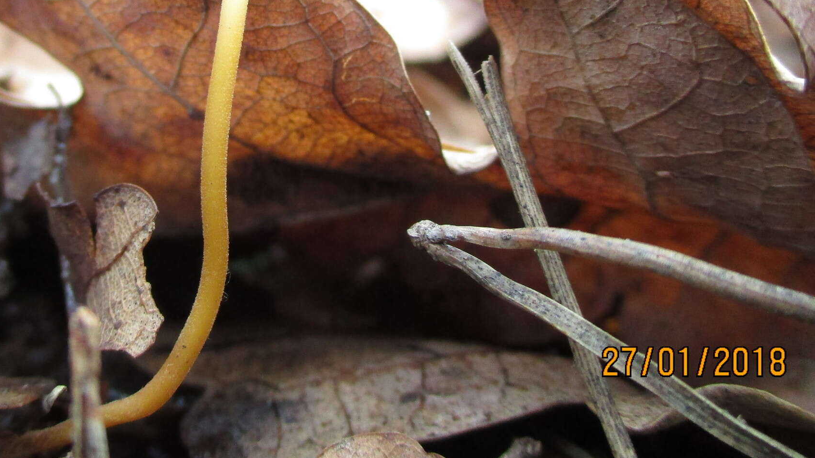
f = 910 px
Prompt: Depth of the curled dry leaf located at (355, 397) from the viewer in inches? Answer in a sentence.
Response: The scene depth at the curled dry leaf located at (355, 397) is 2.3 inches.

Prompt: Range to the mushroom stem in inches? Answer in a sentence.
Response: Along the camera's viewing axis, the mushroom stem is 2.1 inches out.

